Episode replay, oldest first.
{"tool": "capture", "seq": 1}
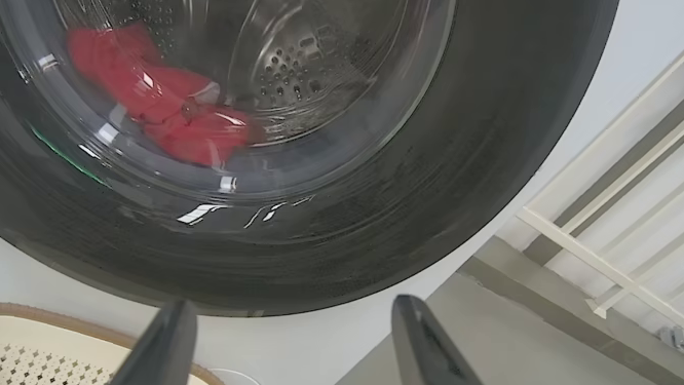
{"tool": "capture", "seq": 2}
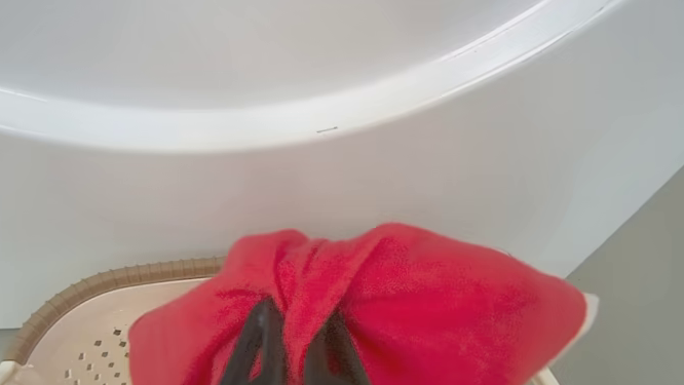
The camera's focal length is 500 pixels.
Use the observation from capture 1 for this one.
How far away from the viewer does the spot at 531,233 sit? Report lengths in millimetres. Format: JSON {"estimate_mm": 1878}
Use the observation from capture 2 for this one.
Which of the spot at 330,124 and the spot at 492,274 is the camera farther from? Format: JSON {"estimate": "spot at 330,124"}
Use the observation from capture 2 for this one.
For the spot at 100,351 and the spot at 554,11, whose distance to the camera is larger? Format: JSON {"estimate": "spot at 100,351"}
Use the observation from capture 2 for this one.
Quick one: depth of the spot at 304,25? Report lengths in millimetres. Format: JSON {"estimate_mm": 234}
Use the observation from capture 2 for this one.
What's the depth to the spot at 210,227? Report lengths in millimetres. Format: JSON {"estimate_mm": 304}
